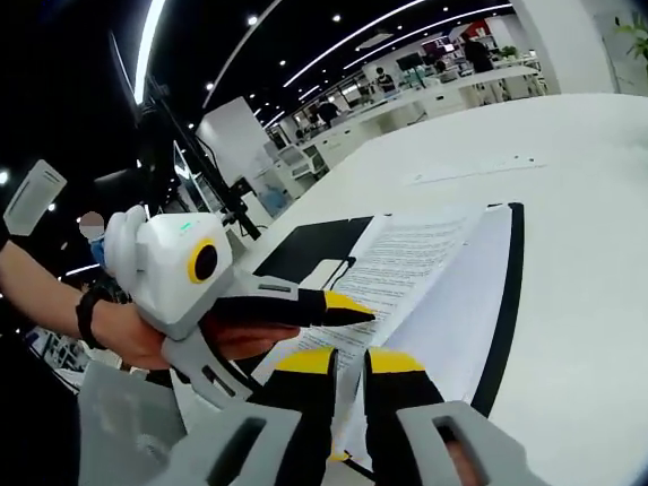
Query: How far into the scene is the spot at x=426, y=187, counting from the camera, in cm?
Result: 38.9
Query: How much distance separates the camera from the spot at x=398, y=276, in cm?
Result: 24.5
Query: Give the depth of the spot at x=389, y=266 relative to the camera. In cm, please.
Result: 26.7
